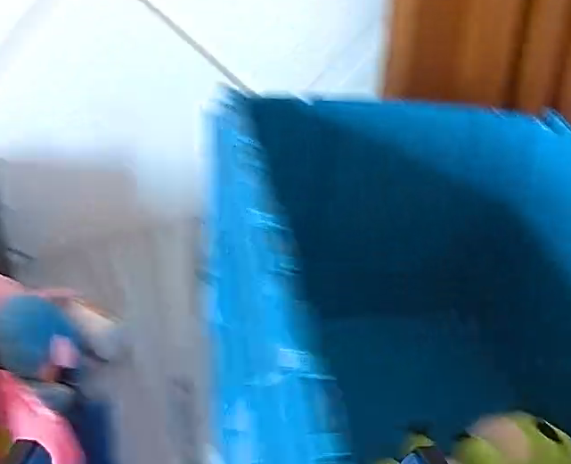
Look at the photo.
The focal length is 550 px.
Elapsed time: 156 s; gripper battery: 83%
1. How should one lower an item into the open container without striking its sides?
Centre the item above the opening, clear of the rim, and lower it slowly before releasing it.
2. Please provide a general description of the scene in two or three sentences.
A blurred view looks down into an open blue container standing on a pale tiled floor. Brightly coloured items, including pink and blue ones, lie at the lower left, and a yellowish-green object with dark spots appears at the bottom edge. A brown surface is visible at the upper right.
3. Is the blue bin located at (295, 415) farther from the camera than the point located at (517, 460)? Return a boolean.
false
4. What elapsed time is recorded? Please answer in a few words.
156 seconds
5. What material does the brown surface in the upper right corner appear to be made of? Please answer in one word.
Wood
